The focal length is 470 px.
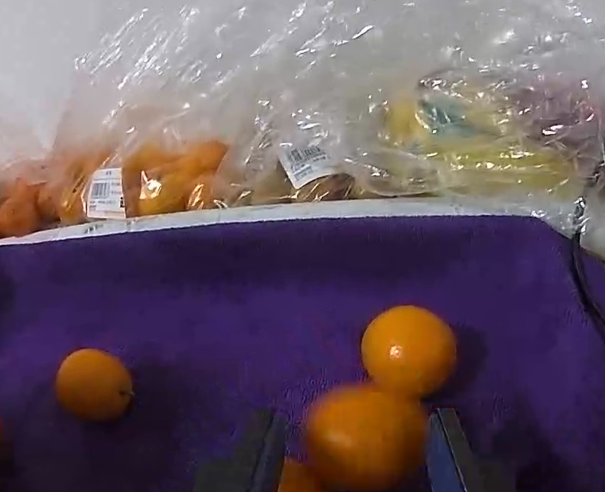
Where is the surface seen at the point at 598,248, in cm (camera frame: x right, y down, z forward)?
(14.4, -0.2, 19.9)

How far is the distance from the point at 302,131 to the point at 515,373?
0.579 feet

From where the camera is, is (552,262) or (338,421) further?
(552,262)

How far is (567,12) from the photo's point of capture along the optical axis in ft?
0.717

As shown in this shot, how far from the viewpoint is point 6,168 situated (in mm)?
377

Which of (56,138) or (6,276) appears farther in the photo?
(56,138)

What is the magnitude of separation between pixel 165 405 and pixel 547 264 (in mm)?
168

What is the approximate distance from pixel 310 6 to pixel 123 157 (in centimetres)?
17.1

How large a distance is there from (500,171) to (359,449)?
6.02 inches

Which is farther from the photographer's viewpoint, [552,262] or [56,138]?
[56,138]

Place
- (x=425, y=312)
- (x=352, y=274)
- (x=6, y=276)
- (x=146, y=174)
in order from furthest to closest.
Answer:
(x=146, y=174)
(x=6, y=276)
(x=352, y=274)
(x=425, y=312)

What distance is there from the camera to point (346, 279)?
8.52 inches

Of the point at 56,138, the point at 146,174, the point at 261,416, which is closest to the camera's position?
the point at 261,416

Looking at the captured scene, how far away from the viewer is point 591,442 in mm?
106

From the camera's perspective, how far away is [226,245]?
0.233m

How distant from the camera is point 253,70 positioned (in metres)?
0.304

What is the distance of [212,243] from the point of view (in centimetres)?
23.4

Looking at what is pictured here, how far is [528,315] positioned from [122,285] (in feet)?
0.673

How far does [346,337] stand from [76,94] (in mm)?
288

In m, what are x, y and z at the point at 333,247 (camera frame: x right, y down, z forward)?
(0.014, 0.001, 0.218)

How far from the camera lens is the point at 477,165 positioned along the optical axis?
21.6cm

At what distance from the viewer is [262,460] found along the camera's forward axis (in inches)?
3.61

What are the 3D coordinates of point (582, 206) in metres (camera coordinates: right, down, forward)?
(0.126, -0.021, 0.187)
